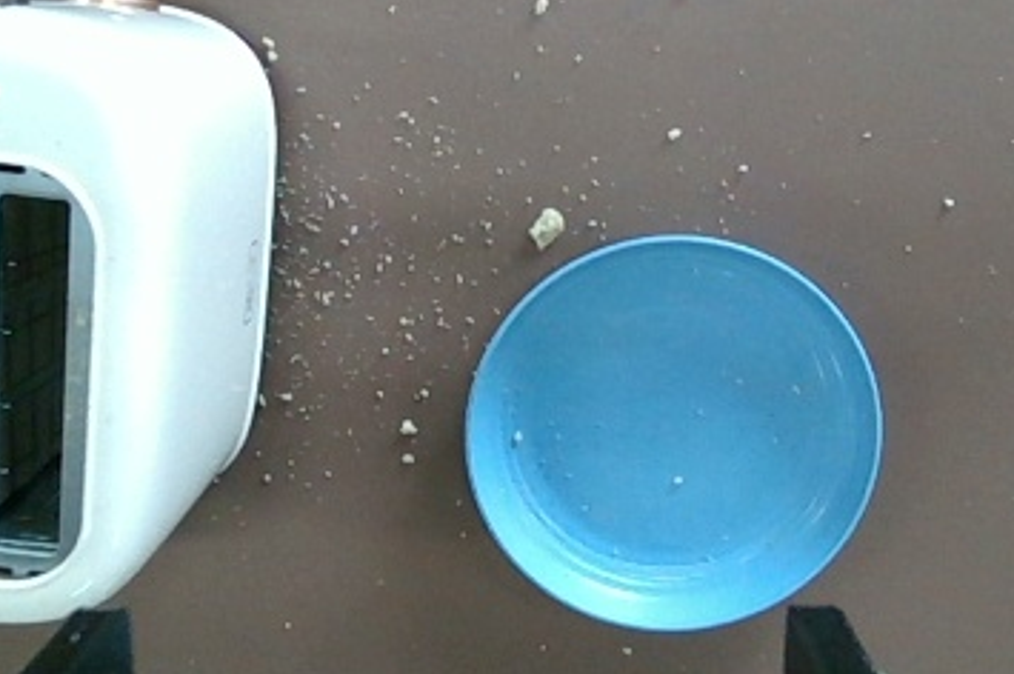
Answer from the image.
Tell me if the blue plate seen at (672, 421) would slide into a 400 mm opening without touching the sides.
Yes.
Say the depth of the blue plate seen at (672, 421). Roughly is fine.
The depth is 543 mm.
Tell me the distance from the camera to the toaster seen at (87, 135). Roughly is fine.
It's about 364 mm away.
